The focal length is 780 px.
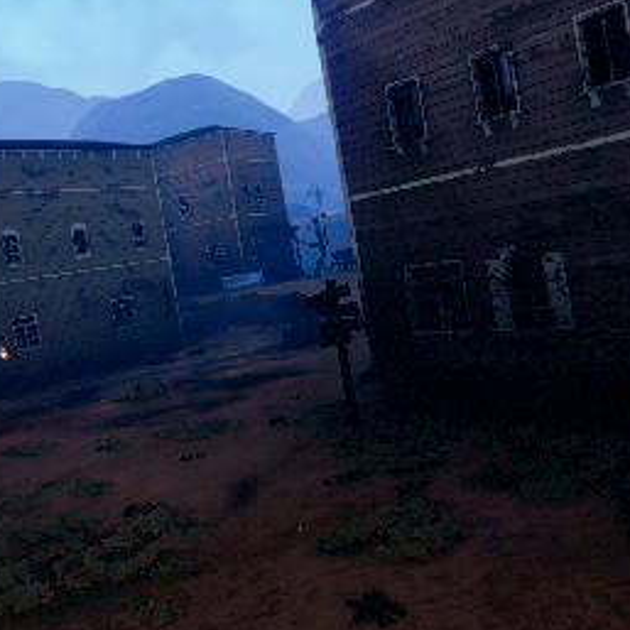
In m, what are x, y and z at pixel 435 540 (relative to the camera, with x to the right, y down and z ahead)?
(1.39, 2.81, 10.49)

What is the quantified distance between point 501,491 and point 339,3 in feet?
35.8

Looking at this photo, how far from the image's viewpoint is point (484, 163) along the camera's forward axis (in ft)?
52.0

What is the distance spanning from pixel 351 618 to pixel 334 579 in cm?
106

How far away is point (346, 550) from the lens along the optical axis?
10690 millimetres

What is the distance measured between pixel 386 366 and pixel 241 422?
4.17m

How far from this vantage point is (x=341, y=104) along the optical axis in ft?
58.7

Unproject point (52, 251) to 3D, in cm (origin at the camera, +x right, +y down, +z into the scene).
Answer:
(-1254, -303, 3551)

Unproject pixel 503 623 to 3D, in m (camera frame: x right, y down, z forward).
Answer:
(1.74, 3.02, 8.38)

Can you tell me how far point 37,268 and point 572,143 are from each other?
26.5 meters

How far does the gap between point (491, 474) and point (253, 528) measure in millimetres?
3887

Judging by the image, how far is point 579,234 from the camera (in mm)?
14908

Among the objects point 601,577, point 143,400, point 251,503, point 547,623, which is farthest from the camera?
point 143,400

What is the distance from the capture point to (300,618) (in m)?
8.87

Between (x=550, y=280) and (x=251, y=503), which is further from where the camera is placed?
(x=550, y=280)

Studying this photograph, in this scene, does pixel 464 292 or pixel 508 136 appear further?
pixel 464 292

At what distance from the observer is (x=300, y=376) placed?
86.8 ft

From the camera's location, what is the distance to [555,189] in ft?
49.4

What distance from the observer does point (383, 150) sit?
1737cm

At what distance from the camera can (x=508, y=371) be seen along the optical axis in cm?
1633

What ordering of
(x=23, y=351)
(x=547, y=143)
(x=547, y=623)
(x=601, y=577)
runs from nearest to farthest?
1. (x=547, y=623)
2. (x=601, y=577)
3. (x=547, y=143)
4. (x=23, y=351)

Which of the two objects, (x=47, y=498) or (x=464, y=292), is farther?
(x=464, y=292)

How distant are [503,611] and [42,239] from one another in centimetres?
3095
